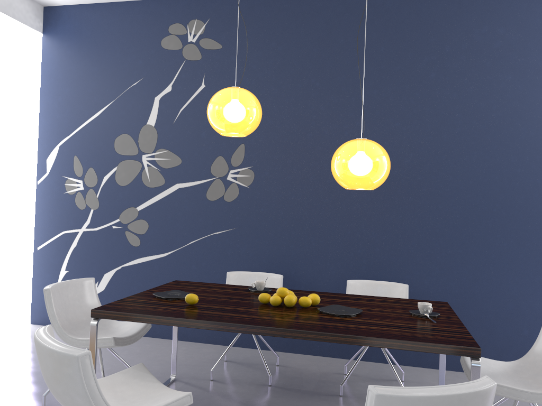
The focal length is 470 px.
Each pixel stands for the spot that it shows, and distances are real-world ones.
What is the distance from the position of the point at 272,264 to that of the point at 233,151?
1.17m

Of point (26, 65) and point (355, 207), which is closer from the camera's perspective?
point (355, 207)

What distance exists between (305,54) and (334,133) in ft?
2.69

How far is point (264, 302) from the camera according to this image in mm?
2948

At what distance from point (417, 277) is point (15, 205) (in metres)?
4.37

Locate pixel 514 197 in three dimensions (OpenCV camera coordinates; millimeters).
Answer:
(2111, -48, 4066)

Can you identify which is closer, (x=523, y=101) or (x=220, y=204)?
(x=523, y=101)

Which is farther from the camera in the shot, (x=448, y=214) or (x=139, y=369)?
(x=448, y=214)

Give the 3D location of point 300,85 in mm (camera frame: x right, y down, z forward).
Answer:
(282, -1126, 4509)

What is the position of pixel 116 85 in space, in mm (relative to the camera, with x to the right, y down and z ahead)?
(-1634, -1243, 4954)

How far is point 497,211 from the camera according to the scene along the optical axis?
4097 mm

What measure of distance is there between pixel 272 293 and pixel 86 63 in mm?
3380

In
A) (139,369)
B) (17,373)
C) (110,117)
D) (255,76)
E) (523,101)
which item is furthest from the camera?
(110,117)

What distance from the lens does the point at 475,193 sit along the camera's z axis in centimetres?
414

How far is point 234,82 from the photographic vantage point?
4.66 metres

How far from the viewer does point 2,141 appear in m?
5.07

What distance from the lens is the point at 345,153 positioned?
9.02ft

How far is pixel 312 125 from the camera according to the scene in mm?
4477

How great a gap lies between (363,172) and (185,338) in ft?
9.56

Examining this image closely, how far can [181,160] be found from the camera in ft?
15.7

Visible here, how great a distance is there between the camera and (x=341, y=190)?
441 cm

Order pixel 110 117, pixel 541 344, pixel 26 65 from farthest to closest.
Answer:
pixel 26 65, pixel 110 117, pixel 541 344

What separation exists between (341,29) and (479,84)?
1347 millimetres
